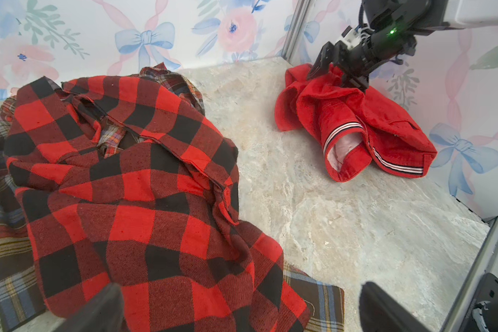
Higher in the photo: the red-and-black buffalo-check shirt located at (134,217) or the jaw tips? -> the red-and-black buffalo-check shirt located at (134,217)
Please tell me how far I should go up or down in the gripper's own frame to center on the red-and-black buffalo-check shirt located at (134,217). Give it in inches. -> down 3.4 inches
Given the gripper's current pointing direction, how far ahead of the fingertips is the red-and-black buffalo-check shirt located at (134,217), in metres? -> 0.146 metres
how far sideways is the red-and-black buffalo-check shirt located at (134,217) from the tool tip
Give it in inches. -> left 4.4 inches
